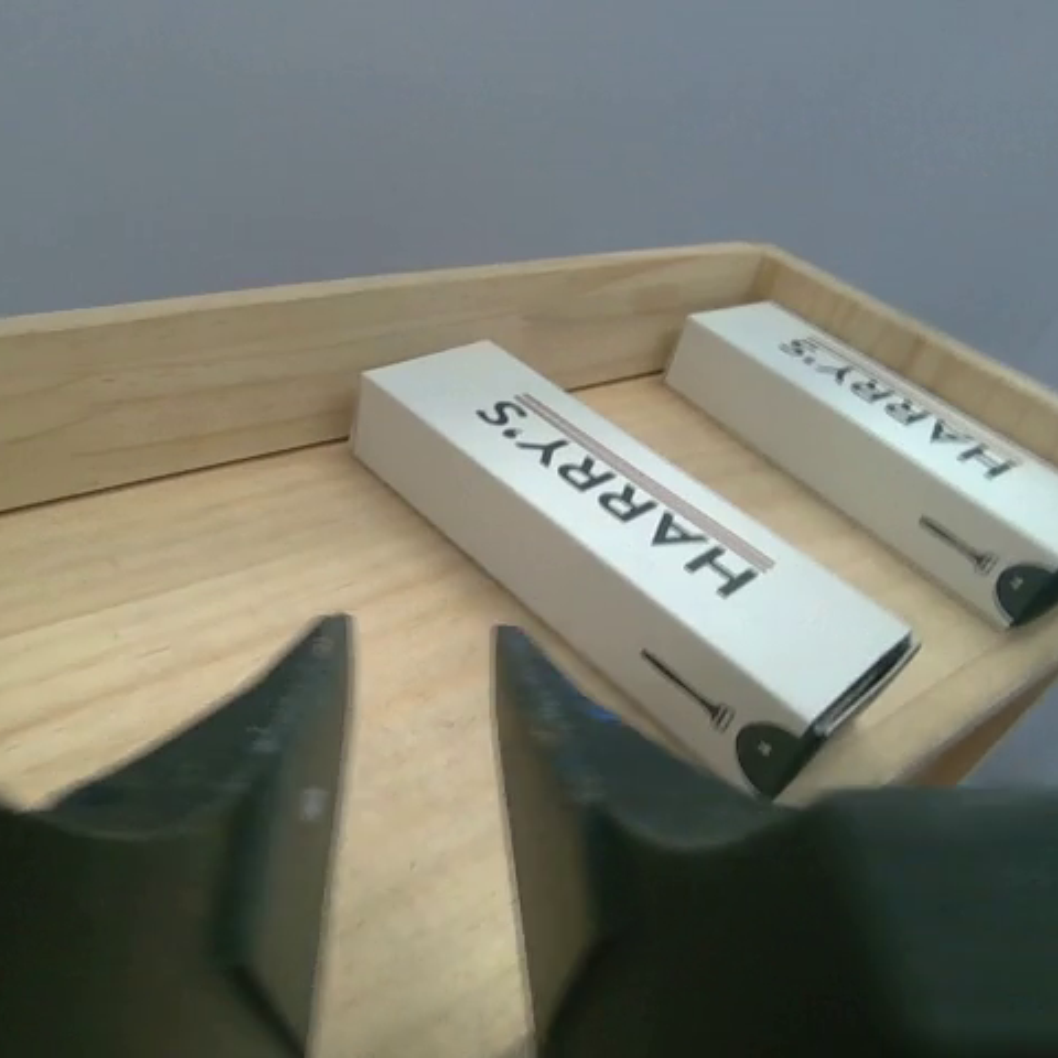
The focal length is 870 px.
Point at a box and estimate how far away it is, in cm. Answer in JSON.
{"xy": [732, 638], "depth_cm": 20.6}
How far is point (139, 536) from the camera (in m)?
0.245
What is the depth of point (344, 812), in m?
0.190
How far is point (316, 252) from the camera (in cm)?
46.9
